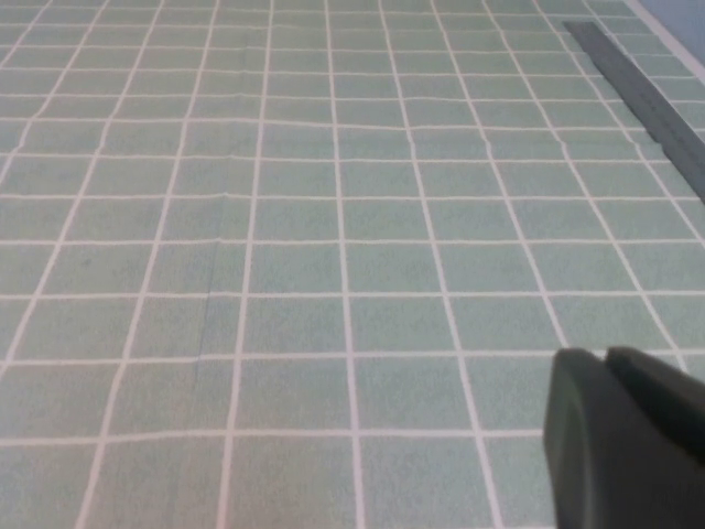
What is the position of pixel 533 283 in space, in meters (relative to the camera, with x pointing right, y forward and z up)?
(0.090, 0.329, -0.003)

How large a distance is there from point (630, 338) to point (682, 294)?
4.6 cm

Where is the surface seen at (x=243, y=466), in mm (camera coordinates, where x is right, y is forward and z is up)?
(-39, 248, -70)

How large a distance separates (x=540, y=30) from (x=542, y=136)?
0.176 m

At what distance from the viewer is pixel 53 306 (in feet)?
1.003

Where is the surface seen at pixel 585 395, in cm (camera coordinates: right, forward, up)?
(3.4, 9.8, -1.7)

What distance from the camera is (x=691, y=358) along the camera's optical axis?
0.973 ft

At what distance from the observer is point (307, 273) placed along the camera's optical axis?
0.328 m

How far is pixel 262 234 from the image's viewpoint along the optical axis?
35.0 centimetres

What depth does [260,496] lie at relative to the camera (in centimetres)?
23.9

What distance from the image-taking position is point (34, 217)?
35.5 cm

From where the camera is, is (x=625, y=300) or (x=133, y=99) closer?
(x=625, y=300)

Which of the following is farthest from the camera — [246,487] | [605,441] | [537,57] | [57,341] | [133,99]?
[537,57]

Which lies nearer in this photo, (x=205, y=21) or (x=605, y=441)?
(x=605, y=441)

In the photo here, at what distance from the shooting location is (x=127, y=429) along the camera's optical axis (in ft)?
0.848

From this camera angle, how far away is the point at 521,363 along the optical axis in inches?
11.44

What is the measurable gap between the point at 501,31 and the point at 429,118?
0.169 metres

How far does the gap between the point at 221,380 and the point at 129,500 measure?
5.9cm

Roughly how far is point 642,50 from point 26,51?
47.7 centimetres

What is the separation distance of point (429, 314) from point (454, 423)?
0.061 m

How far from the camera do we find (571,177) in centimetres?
40.0

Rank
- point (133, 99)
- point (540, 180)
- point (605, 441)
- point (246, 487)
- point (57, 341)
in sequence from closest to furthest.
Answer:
point (605, 441), point (246, 487), point (57, 341), point (540, 180), point (133, 99)

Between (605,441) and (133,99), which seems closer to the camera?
(605,441)
